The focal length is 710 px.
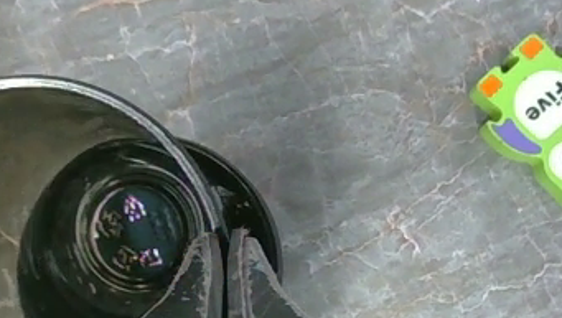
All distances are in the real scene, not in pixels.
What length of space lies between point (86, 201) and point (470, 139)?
19.0cm

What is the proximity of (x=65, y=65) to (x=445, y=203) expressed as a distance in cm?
19.9

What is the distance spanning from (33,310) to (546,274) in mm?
229

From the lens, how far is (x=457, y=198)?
33.4 centimetres

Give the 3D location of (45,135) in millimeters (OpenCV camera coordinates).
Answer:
(-63, -6, 187)

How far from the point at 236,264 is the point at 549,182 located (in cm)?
23.0

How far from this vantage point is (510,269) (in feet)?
1.076

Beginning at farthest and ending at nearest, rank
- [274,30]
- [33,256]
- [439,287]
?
[274,30] > [439,287] > [33,256]

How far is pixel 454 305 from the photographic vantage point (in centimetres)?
32.7

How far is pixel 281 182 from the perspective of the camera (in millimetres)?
341

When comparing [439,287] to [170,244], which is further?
[439,287]

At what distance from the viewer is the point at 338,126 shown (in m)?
0.343

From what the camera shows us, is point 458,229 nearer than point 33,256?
No

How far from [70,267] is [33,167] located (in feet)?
0.117

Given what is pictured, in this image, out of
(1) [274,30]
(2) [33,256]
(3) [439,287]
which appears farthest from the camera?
(1) [274,30]

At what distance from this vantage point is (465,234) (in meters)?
0.332

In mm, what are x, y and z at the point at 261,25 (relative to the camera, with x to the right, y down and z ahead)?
(-10, -66, 353)

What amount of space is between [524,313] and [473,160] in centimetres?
7.2

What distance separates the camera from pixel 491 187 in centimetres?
33.4

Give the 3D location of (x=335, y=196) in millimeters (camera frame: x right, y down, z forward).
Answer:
(25, 18, 338)

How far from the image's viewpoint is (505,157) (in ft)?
1.101

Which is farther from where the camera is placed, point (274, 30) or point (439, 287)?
point (274, 30)

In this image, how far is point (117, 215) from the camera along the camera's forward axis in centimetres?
22.3
